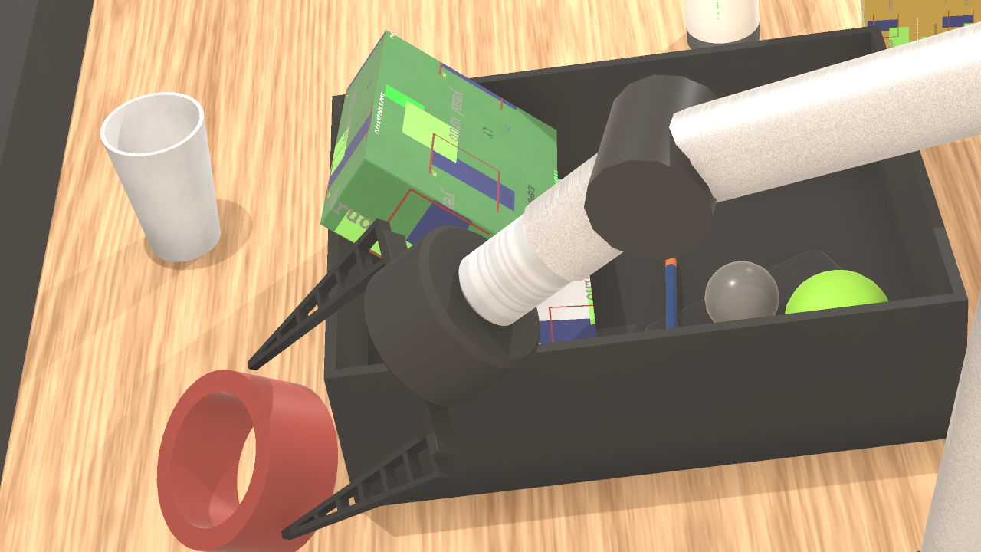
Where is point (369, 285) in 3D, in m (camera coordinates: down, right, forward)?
(0.005, -0.062, 1.058)

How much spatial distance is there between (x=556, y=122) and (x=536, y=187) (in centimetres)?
13.3

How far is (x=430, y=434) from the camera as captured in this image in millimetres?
1046

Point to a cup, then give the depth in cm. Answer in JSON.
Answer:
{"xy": [168, 175], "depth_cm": 152.1}

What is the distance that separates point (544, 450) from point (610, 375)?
0.077m

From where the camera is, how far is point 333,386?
1294mm

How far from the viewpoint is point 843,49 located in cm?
149.9

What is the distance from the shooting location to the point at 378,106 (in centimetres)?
136.7

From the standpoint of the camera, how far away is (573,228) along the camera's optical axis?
0.987 m

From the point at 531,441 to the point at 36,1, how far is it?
892 millimetres

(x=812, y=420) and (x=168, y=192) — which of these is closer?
(x=812, y=420)

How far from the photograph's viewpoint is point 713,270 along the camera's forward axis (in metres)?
1.496

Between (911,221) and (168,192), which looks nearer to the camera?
(911,221)

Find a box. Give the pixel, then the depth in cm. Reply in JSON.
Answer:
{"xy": [431, 151], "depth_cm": 136.0}

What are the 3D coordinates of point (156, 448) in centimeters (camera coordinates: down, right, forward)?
(11.9, -23.1, 143.6)

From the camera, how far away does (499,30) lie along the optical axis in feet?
5.794

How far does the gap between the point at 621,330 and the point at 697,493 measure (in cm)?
16.3

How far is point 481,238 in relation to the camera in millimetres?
1072
